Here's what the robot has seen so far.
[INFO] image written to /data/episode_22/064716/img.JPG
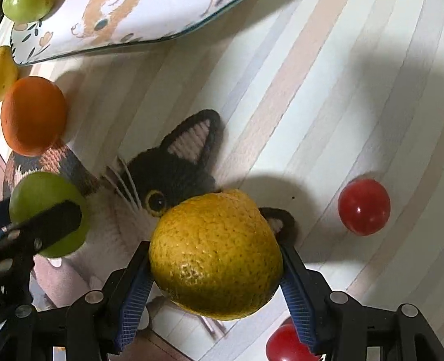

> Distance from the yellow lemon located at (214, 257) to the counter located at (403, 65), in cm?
Looks like 13.8 centimeters.
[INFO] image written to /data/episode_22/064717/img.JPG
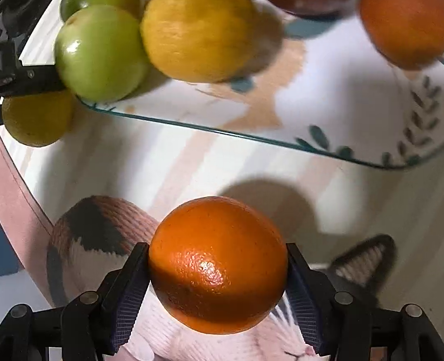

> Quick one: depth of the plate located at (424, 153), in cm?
That's 8.7 centimeters.
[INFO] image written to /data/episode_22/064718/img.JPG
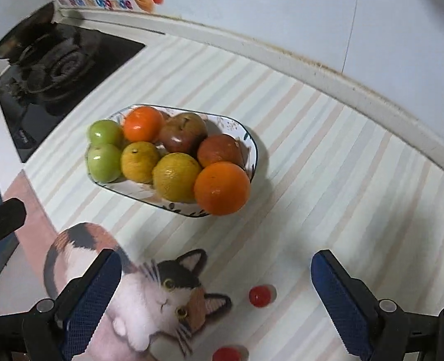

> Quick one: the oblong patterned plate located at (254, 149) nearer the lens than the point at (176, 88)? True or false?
true
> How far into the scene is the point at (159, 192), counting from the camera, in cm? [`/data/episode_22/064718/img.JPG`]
About 31.0 centimeters from the camera.
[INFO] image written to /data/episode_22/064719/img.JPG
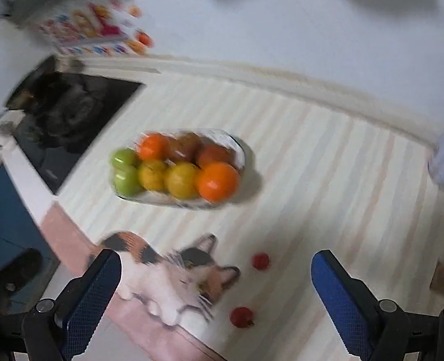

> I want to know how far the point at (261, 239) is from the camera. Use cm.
It's 38.3 centimeters away.
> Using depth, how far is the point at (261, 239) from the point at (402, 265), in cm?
About 23.0 centimeters.
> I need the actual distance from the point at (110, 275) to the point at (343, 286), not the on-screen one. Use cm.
Best guess: 9.8 centimeters.
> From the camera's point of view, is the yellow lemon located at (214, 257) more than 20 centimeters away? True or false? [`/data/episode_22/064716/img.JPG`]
false
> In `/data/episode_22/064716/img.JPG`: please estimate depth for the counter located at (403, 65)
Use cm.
It's roughly 10.4 centimeters from the lens.
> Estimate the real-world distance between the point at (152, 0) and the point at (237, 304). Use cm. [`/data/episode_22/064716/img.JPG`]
The distance is about 18.4 centimeters.
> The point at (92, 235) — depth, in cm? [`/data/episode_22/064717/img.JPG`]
I'd say 17.2 centimeters.
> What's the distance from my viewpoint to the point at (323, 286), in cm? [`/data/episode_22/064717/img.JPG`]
7.9 centimeters.
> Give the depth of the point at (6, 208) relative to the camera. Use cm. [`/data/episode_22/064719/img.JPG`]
I'd say 97.6 centimeters.
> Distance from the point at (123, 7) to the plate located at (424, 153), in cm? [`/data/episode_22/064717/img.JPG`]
About 18.5 centimeters apart.
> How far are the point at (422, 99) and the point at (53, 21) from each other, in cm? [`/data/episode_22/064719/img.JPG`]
Roughly 121.6 centimeters in a straight line.
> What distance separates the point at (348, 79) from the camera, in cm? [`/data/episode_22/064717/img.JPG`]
11.7 centimeters.
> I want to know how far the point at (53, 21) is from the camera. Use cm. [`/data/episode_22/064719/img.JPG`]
Maybe 72.3 centimeters.
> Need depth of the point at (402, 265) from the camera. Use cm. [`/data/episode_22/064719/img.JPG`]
Depth: 29.7 centimeters.
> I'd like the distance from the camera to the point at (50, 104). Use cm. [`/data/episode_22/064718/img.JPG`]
About 51.0 centimeters from the camera.
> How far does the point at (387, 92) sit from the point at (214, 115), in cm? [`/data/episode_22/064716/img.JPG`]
Somewhere around 9.7 centimeters.
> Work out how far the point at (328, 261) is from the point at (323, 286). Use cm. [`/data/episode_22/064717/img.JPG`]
About 5.2 centimeters apart.
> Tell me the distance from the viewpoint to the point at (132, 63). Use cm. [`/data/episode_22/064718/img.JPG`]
Close to 51.8 centimeters.
